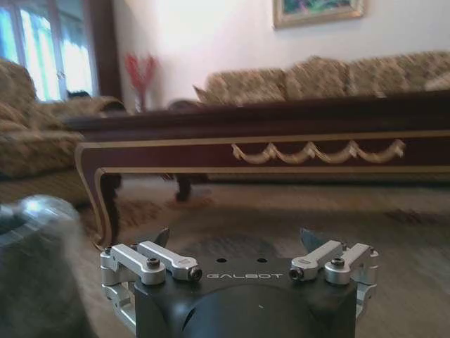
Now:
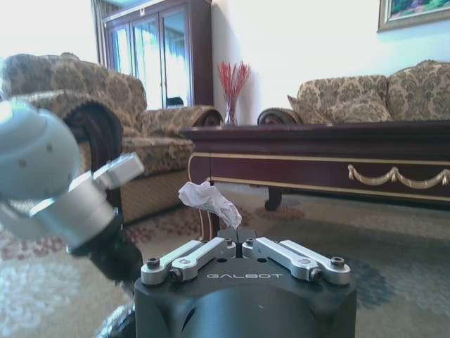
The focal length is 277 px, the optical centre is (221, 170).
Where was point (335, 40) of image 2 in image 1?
[238, 35]
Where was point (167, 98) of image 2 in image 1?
[68, 91]
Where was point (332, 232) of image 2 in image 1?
[237, 215]
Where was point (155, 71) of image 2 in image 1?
[51, 60]
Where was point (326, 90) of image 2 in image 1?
[232, 82]
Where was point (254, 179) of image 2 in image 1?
[149, 168]
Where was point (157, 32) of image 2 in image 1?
[50, 17]
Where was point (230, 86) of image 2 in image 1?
[138, 79]
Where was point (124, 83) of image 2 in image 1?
[4, 72]
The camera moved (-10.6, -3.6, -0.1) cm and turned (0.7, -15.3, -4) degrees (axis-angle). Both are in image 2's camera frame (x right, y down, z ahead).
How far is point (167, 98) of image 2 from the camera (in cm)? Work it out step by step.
In image 1: (68, 91)
Lens distortion: small
Corrected for the turn = (68, 91) rotated by (-0.7, 15.3, 4) degrees = (159, 95)
Parallax in x = 159 - 167 = -8 px, too small to triangulate
Depth by eye ~ 340.1 cm
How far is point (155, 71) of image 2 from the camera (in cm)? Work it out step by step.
In image 1: (51, 60)
Lens distortion: small
Corrected for the turn = (51, 60) rotated by (-0.7, 15.3, 4) degrees = (147, 68)
Parallax in x = 147 - 155 = -8 px, too small to triangulate
Depth by eye ~ 342.8 cm
